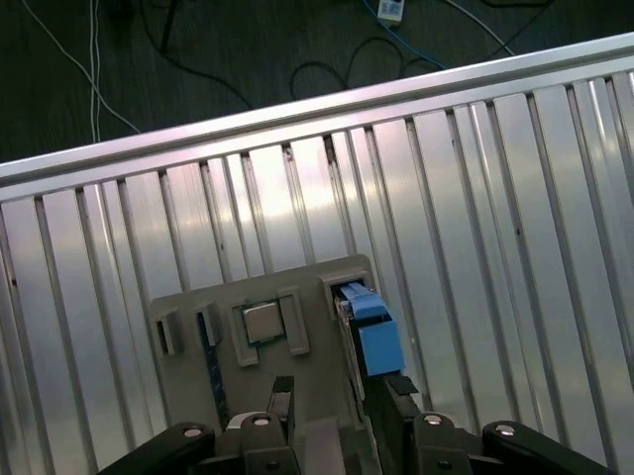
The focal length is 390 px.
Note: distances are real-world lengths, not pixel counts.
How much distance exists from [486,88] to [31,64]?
1.410m

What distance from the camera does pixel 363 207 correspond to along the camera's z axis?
0.373 meters

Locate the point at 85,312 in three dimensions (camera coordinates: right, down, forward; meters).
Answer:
(-0.216, 0.066, 0.367)

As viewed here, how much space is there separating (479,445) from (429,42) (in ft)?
4.424

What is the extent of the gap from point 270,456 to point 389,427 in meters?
0.053

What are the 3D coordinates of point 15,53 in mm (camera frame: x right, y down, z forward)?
(-937, -590, 1217)

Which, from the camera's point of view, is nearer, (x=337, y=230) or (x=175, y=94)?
(x=337, y=230)

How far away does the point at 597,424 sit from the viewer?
36.8 cm

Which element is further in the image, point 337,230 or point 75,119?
point 75,119

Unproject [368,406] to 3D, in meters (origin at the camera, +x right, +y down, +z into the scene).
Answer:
(0.029, 0.088, 0.211)

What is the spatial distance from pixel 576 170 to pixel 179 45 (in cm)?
120.6

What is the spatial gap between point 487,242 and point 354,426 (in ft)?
0.693

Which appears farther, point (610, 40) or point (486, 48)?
point (486, 48)

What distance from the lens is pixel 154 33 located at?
1.214 metres

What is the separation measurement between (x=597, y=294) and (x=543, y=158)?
0.140 meters

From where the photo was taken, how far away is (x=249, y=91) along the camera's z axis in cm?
121.3

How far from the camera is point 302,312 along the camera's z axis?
35.8 centimetres

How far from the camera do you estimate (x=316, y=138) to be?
0.373 meters

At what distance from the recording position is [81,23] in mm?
1217

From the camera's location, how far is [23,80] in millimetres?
1217

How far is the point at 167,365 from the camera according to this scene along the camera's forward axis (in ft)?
1.176
